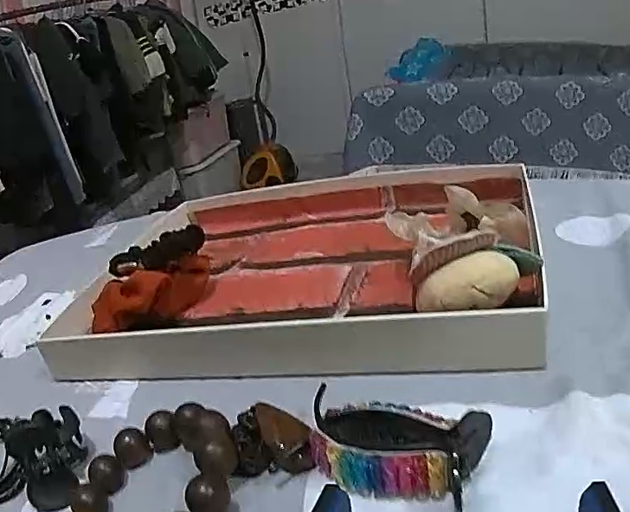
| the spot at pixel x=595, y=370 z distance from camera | 9 in. |
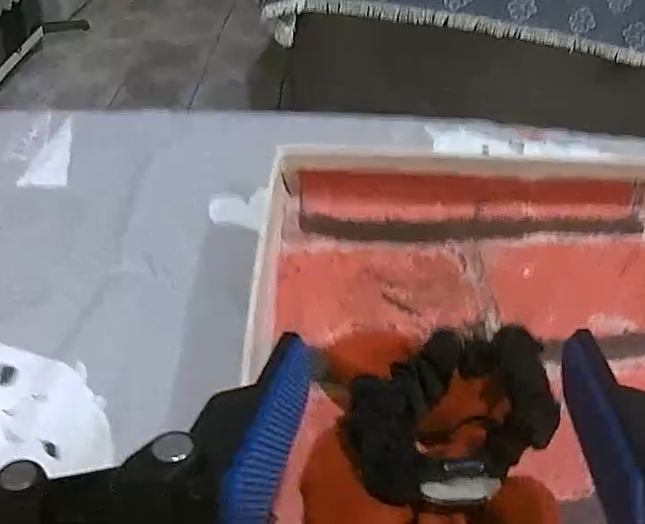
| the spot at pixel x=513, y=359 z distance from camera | 6 in. |
